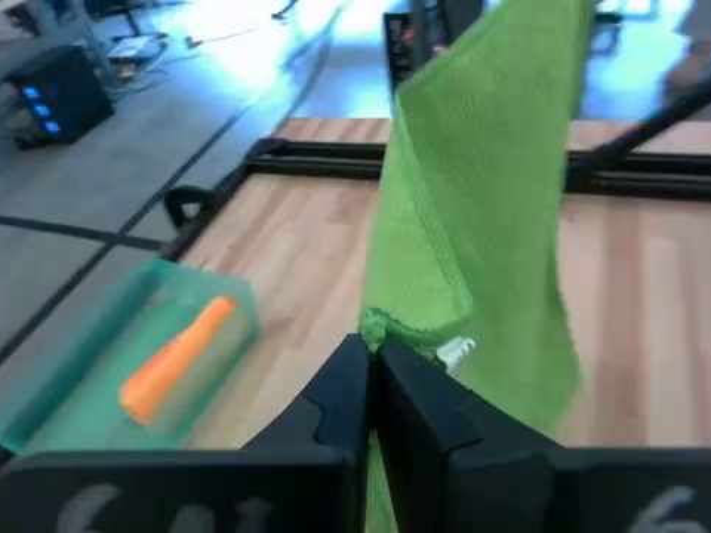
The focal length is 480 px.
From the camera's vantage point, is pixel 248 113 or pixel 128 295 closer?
pixel 128 295

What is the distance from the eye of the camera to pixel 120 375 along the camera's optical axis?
1.750 ft

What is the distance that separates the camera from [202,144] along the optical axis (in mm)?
2695

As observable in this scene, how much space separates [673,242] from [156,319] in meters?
0.62

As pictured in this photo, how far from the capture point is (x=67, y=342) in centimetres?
53.3

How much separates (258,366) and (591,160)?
0.47 meters

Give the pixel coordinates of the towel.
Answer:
[396,320]

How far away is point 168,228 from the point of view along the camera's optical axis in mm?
2136

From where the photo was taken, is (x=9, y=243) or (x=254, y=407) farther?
(x=9, y=243)

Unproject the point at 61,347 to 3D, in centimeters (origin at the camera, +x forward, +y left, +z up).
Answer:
(52.7, 34.0, -9.3)

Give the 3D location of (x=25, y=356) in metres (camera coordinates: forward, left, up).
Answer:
(1.712, 1.246, -0.339)

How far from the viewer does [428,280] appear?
123 mm

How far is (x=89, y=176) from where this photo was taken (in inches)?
104.17

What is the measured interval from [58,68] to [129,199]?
3.909ft

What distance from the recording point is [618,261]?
55.0 centimetres

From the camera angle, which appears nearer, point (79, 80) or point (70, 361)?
point (70, 361)

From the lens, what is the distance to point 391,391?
8.4 centimetres

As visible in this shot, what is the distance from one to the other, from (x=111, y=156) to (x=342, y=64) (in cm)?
157.1
